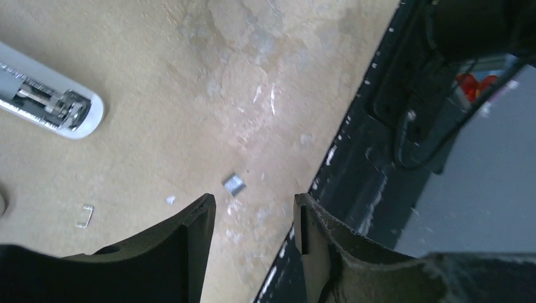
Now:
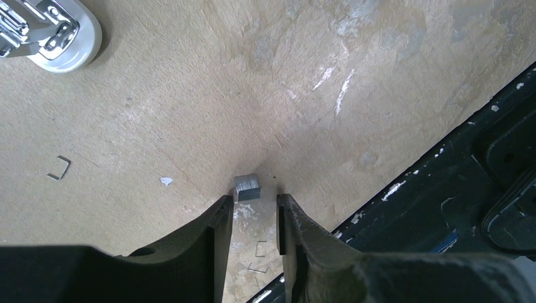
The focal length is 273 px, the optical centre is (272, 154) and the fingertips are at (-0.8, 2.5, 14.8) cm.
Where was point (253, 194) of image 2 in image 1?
[239, 190]
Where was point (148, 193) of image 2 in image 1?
[159, 214]
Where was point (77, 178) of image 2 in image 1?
[100, 220]
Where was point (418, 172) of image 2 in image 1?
[342, 137]
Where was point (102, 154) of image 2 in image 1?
[117, 194]
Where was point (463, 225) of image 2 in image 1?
[385, 164]
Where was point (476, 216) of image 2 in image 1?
[390, 154]
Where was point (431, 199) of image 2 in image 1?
[358, 153]
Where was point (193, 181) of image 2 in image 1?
[190, 193]
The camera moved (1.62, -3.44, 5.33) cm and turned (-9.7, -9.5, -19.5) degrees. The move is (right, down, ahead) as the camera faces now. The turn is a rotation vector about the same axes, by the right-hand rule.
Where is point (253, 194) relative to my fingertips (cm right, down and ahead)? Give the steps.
In image 1: (239, 190)
Lens distortion: small
With the camera's turn undone = (239, 190) rotated by (9.7, 9.5, 19.5) degrees = (282, 139)
Parallax in y = 139 - 194 = -55 px
Pixels from centre = 139 - 154 = -15 px
Depth = (focal length * move down - pixels from centre * move ahead) / parallax = (273 * (-3.44) - (-15) * 5.33) / (-55) = (-939.12 - (-79.95)) / (-55) = -859.17 / (-55) = 15.6 cm
Right of the camera = (x - centre x) * depth / focal length = (253 - 272) * 15.6 / 273 = -1.1 cm
Down from the camera = (y - centre y) * depth / focal length = (194 - 154) * 15.6 / 273 = 2.3 cm
From the fingertips = (right, down, depth) - fingertips = (-1.1, 2.3, 15.6) - (-0.8, 2.5, 14.8) = (-0.3, -0.2, 0.8) cm
Between the fingers? maybe
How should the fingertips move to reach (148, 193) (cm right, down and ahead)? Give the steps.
In image 1: (159, 214)
Lens distortion: small
With the camera's turn undone = (159, 214) rotated by (9.7, 9.5, 19.5) degrees = (204, 135)
Parallax in y = 135 - 193 = -58 px
Pixels from centre = 135 - 154 = -19 px
Depth = (focal length * move down - pixels from centre * move ahead) / parallax = (273 * (-3.44) - (-19) * 5.33) / (-58) = (-939.12 - (-101.27)) / (-58) = -837.85 / (-58) = 14.4 cm
Right of the camera = (x - centre x) * depth / focal length = (148 - 272) * 14.4 / 273 = -6.5 cm
Down from the camera = (y - centre y) * depth / focal length = (193 - 154) * 14.4 / 273 = 2.1 cm
From the fingertips = (right, down, depth) - fingertips = (-6.5, 2.1, 14.4) - (-0.8, 2.5, 14.8) = (-5.7, -0.4, -0.4) cm
Between the fingers? no
